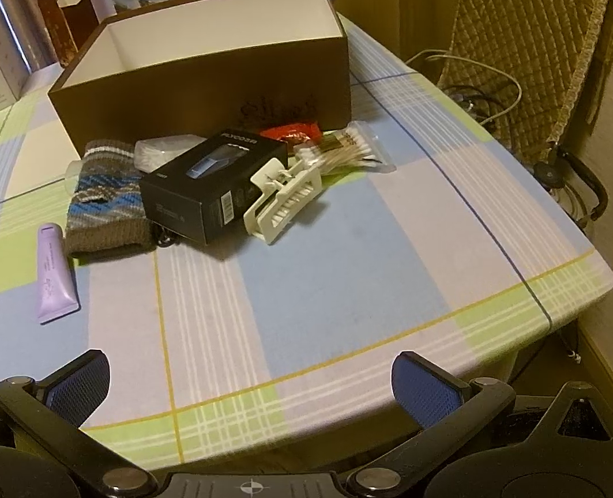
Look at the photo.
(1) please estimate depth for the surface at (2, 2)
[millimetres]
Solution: 1087 millimetres
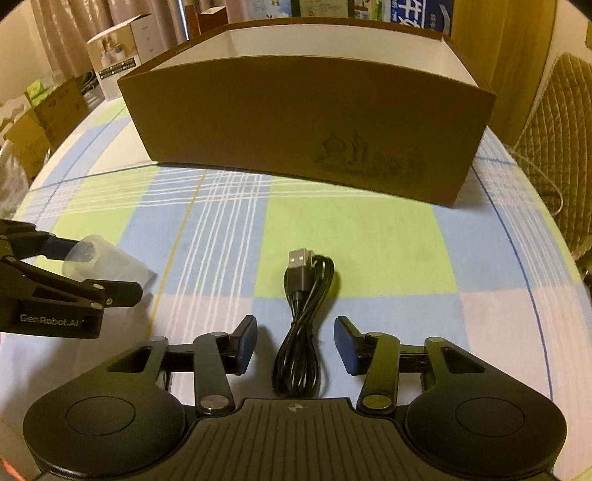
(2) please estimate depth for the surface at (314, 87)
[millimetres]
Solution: 171 millimetres
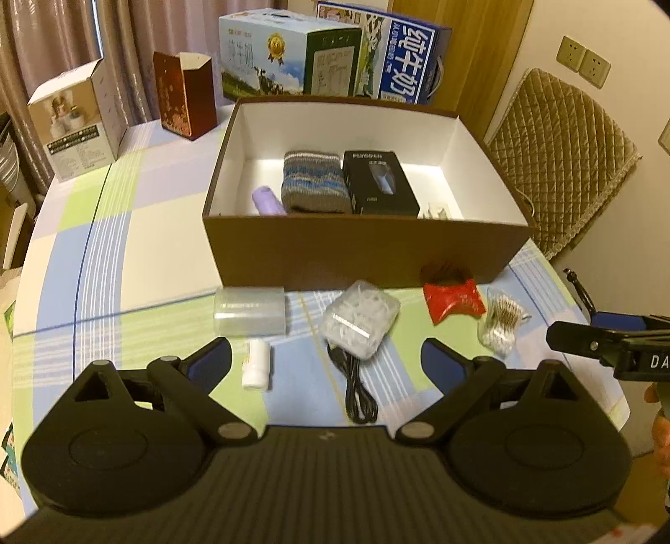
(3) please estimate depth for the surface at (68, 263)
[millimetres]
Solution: 328 millimetres
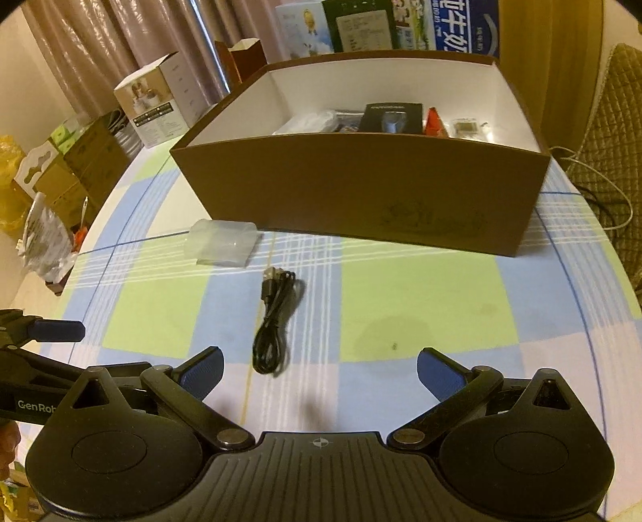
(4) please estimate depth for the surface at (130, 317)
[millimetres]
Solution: 307 millimetres
